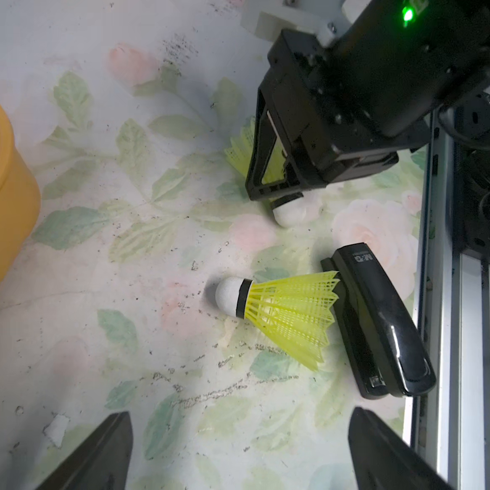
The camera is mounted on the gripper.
distance from the small black stapler at (390, 362) to the shuttlecock at (286, 305) is roughly 7.3 cm
To fit around the small black stapler at (390, 362), the fingers should spread 4.8 cm.
